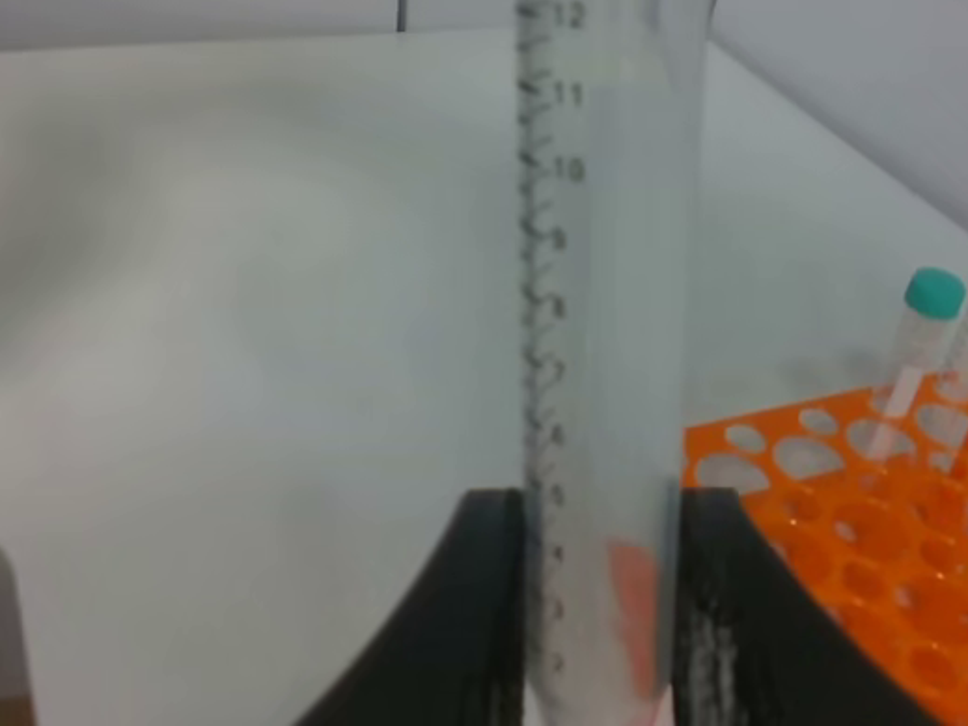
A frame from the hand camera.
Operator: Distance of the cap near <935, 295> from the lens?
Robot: Approx. 44.1 centimeters
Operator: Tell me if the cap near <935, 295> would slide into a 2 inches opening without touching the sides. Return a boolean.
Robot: True
